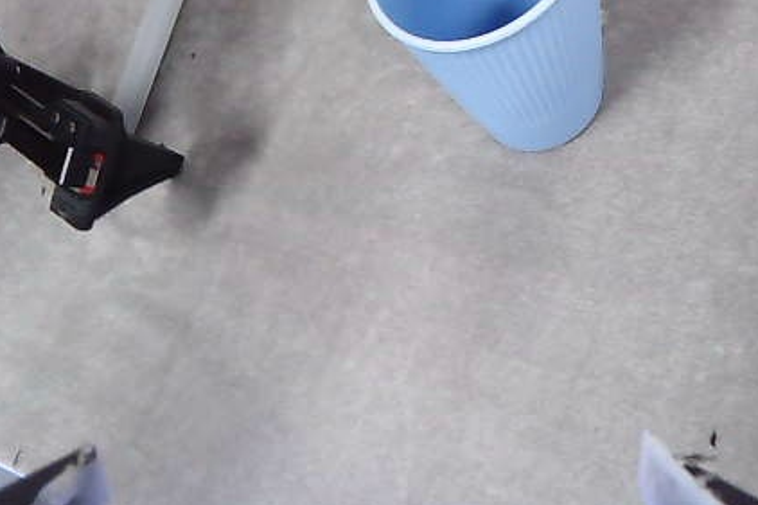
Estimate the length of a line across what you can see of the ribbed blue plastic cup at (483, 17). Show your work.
Physical size: about 8.3 cm
Endpoints: (376, 17), (599, 17)
Apparent size = 599 - 376 = 223 px
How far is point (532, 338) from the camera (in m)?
0.35
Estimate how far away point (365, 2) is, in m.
0.43
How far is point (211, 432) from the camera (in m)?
0.40
